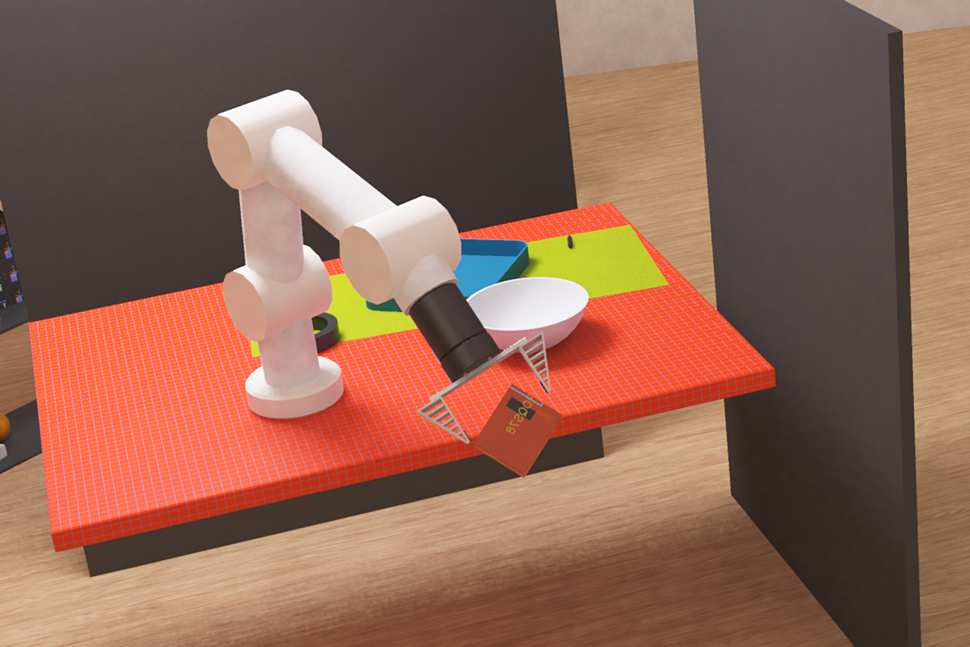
Question: Quick check: how far is the box at column 517, row 430 from the bowl at column 530, row 310?
Answer: Approximately 0.54 metres.

Question: depth check: the bowl at column 530, row 310 beyond the box at column 517, row 430?
Answer: Yes.

Question: Tell me the distance from the camera to the spot at column 274, row 222.
Answer: Approximately 2.46 metres.

Question: Looking at this photo, what's the depth of the spot at column 208, row 53?
Answer: Approximately 3.15 metres.

Question: What's the camera depth reading for the spot at column 826, row 322?
Answer: Approximately 2.80 metres.

